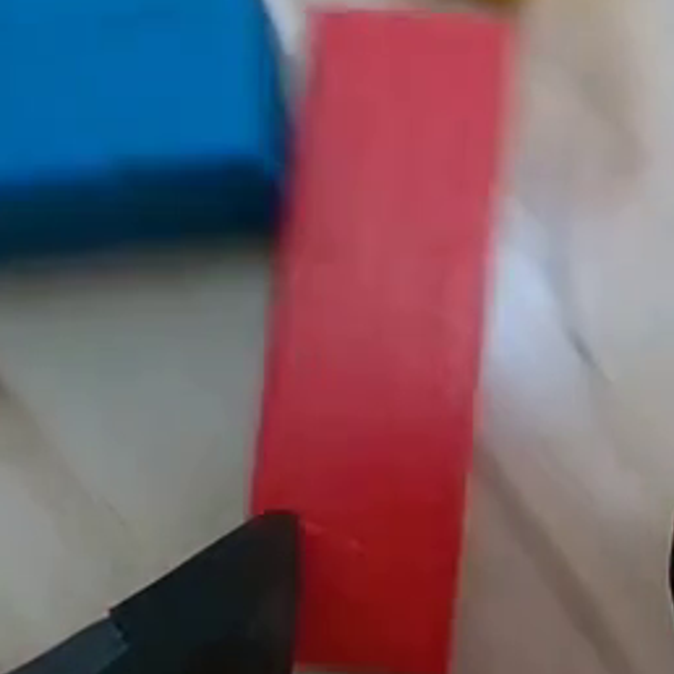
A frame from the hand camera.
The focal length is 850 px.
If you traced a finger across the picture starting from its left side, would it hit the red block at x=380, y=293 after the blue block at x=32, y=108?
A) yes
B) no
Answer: A
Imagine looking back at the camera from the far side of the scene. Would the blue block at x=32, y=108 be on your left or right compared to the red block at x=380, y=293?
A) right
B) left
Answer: A
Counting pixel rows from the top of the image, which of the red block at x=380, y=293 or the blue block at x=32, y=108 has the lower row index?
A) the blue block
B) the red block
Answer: A
